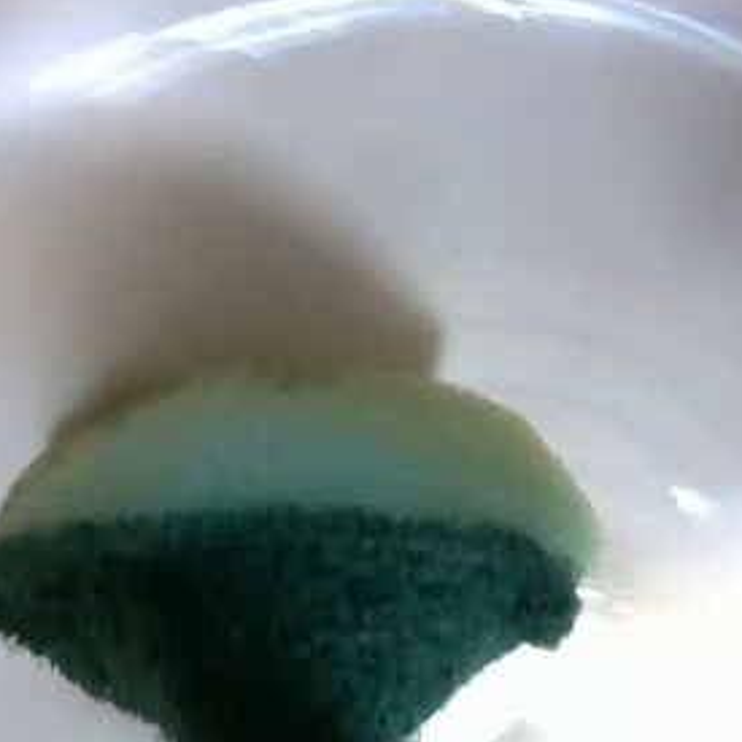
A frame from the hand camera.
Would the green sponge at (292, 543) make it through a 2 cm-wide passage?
No
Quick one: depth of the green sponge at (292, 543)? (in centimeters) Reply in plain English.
I'd estimate 6.9 cm.
